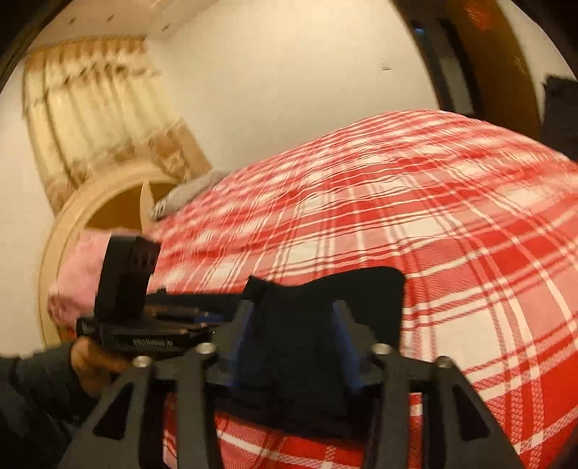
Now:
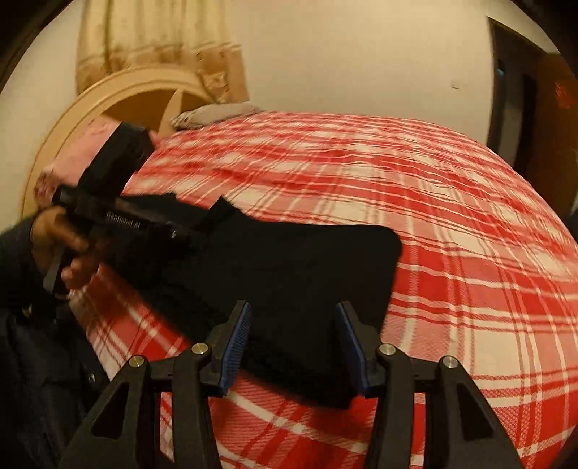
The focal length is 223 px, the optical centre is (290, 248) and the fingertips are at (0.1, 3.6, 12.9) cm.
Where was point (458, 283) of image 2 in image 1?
[413, 281]
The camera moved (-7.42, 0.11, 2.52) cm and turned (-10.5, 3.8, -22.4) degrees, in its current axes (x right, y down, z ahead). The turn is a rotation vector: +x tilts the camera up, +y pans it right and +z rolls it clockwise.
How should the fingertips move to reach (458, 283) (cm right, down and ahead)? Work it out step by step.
In image 1: (413, 281)
Lens distortion: too large to triangulate
Depth by eye ≈ 16.5 cm
Right of the camera ≈ 15.9 cm
Down from the camera ≈ 3.4 cm
From the fingertips = (right, down, depth) − fingertips = (15.9, 3.4, 16.5) − (0.1, 3.6, 12.9) = (15.8, -0.2, 3.6) cm
Would the fingertips close on that exact spot? no
